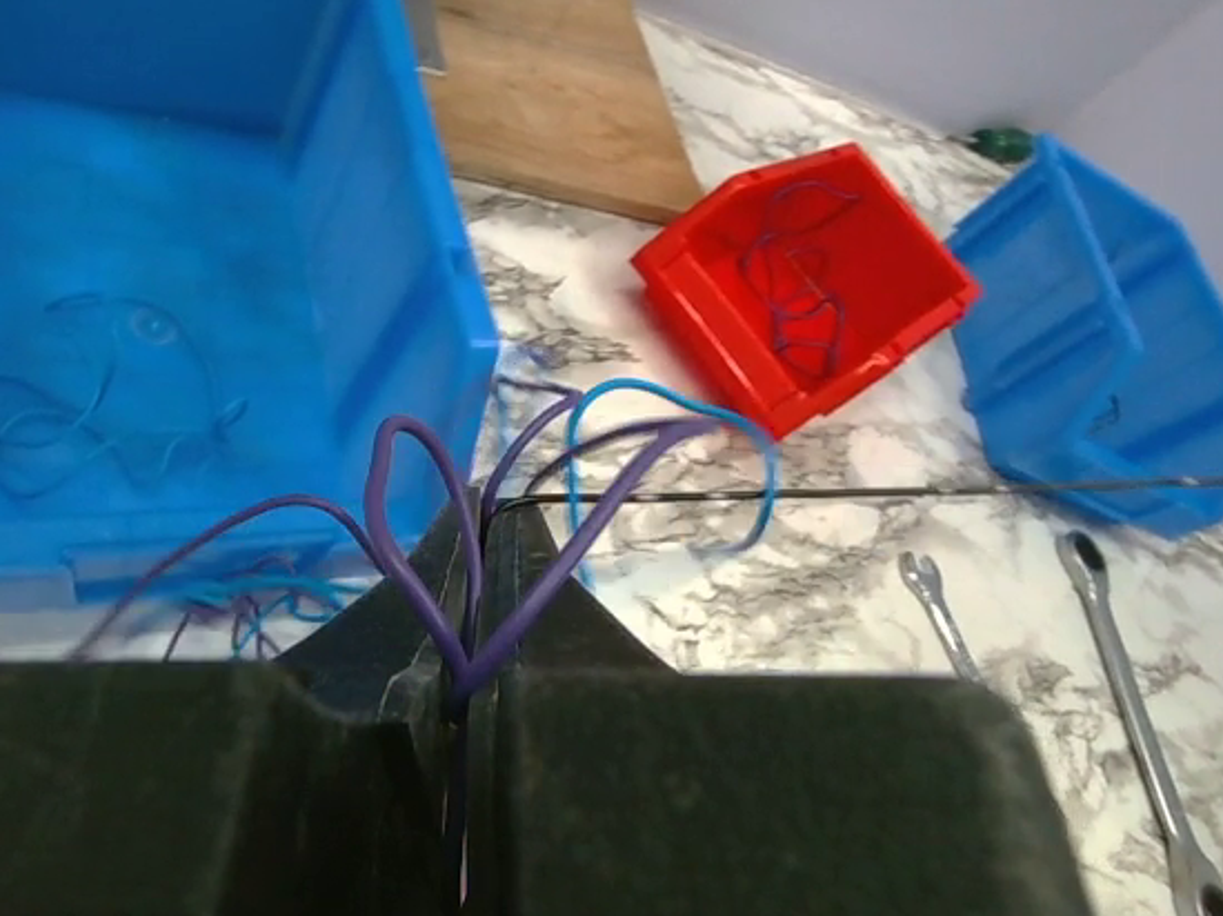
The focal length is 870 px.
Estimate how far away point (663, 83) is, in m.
0.613
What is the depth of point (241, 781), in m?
0.031
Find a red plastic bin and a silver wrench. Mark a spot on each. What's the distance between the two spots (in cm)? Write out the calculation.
Red plastic bin: at (803, 279), depth ≈ 55.5 cm
Silver wrench: at (917, 568), depth ≈ 46.3 cm
Difference in the image plane ≈ 17.1 cm
Depth difference = 55.5 - 46.3 = 9.2 cm
Straight-line distance = sqrt(difference in the image plane^2 + depth difference^2) = sqrt(17.1^2 + 9.2^2) = 19.4 cm
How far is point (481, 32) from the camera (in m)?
0.512
